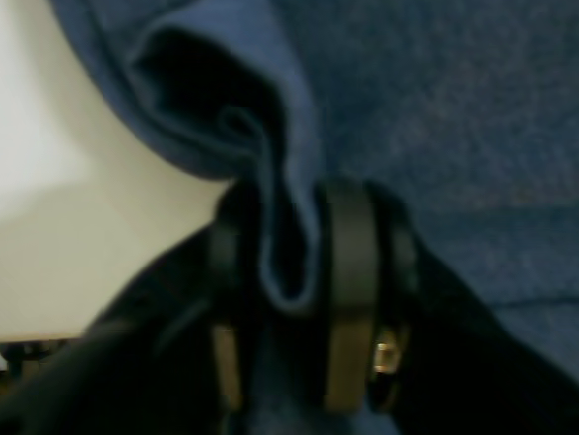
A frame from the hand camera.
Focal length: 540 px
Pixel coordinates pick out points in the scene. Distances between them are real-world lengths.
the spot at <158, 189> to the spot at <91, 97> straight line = 2.6 centimetres
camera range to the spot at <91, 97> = 13.0 centimetres
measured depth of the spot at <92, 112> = 13.2 centimetres
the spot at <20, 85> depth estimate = 13.3 centimetres
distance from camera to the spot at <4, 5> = 12.8 centimetres
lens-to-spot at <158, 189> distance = 13.5 centimetres
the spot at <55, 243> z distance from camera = 14.7 centimetres
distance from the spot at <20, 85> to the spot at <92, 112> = 1.9 centimetres
